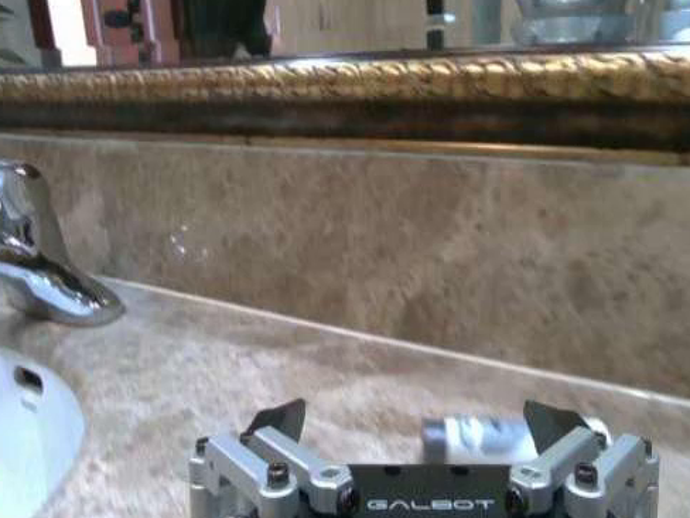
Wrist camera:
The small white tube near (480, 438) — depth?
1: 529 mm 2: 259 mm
2
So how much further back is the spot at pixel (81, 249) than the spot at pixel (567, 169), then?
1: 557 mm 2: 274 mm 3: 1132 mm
2
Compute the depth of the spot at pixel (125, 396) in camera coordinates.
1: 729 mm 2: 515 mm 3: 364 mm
3
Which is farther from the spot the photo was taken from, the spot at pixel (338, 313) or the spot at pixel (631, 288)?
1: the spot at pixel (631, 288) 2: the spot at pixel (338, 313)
2
